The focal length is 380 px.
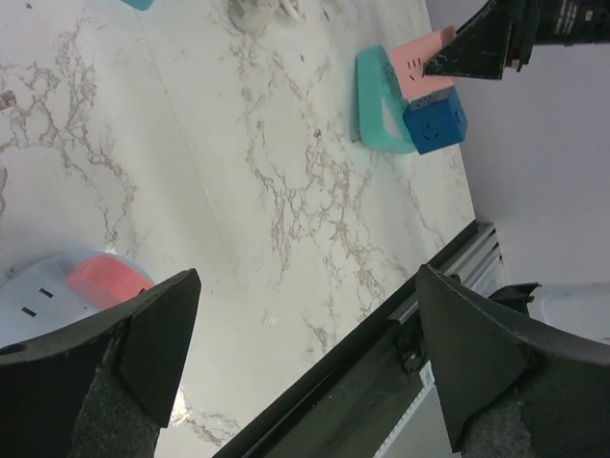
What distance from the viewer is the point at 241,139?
35.6 cm

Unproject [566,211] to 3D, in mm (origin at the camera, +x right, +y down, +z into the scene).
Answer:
(472, -31, 668)

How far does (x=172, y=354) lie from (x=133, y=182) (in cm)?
20.2

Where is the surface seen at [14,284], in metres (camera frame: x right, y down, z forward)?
(-0.162, 0.031, 0.211)

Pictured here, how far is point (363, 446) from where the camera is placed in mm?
434

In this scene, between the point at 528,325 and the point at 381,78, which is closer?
the point at 528,325

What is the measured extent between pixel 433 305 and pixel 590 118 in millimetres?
660

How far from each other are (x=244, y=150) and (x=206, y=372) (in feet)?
0.654

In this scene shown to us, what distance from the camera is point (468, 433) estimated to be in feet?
0.329

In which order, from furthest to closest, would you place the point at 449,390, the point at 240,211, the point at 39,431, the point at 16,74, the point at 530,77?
the point at 530,77 → the point at 240,211 → the point at 16,74 → the point at 449,390 → the point at 39,431

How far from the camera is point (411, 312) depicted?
53.0 cm

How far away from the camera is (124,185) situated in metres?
0.282

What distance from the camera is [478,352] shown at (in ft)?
0.308

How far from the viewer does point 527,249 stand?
737 millimetres

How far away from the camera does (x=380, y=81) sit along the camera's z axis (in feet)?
1.476

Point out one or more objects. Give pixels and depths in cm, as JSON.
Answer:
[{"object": "round socket", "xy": [55, 286], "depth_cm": 22.3}]

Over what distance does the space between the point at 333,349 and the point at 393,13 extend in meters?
0.485

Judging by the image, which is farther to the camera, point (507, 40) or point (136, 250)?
point (507, 40)
